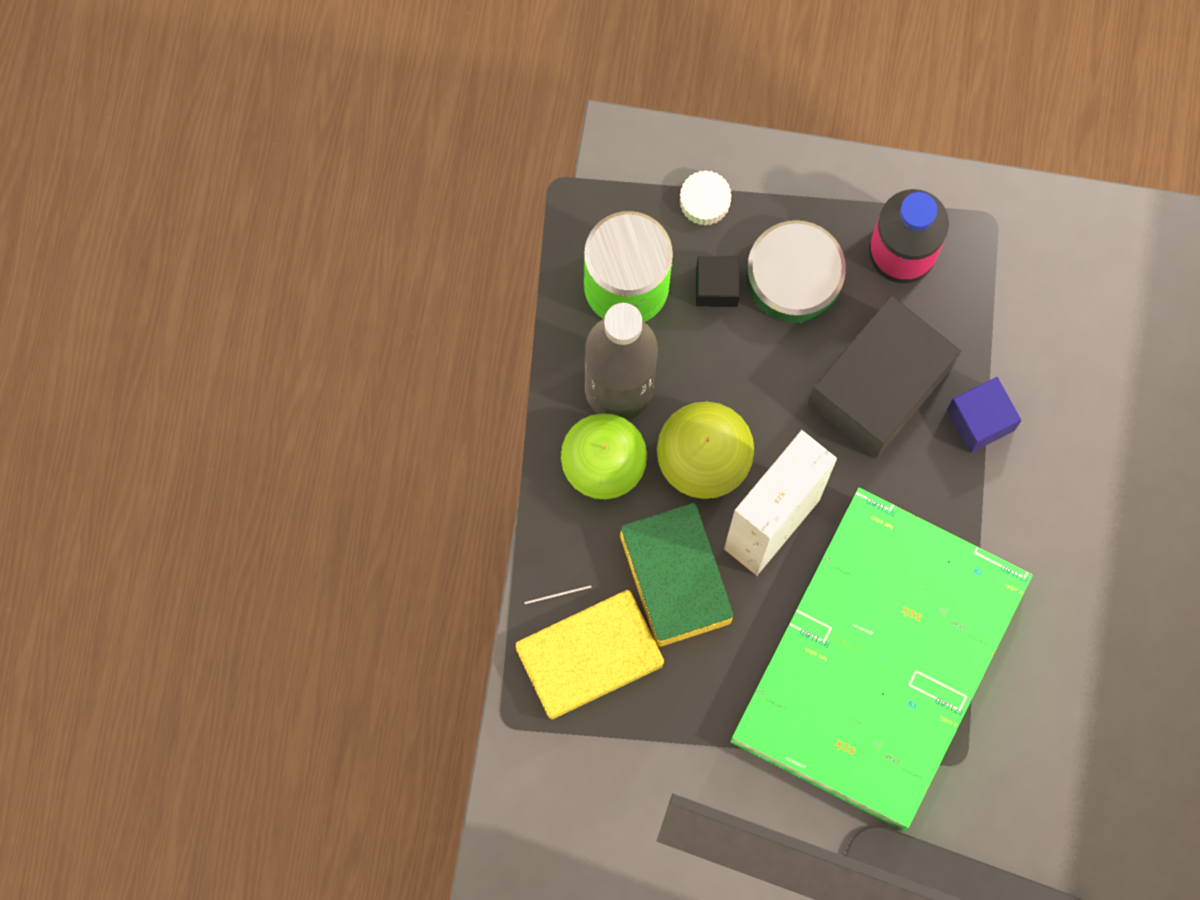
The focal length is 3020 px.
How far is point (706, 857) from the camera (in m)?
2.391
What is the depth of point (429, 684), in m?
3.455
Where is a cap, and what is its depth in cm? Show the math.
Pixel: (705, 198)
Endpoints: (705, 171), (705, 224)
Size in pixels = 224 − 171 = 53 px
Real size ≈ 4.8 cm
Depth = focal length × real size / size in pixels = 3020 × 4.8 / 53 = 273.5 cm
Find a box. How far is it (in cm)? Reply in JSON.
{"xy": [779, 502], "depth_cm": 242.8}
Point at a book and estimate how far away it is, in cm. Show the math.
Pixel: (881, 659)
Endpoints: (818, 786), (945, 531)
Size in pixels = √((945 − 818)² + (786 − 531)²) = 285 px
Real size ≈ 24.3 cm
Depth = focal length × real size / size in pixels = 3020 × 24.3 / 285 = 257.5 cm
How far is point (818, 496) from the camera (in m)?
2.565
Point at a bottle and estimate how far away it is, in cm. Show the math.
Pixel: (620, 363)
Endpoints: (585, 357), (656, 364)
Size in pixels = √((656 − 585)² + (364 − 357)²) = 71 px
Real size ≈ 5.8 cm
Depth = focal length × real size / size in pixels = 3020 × 5.8 / 71 = 246.7 cm
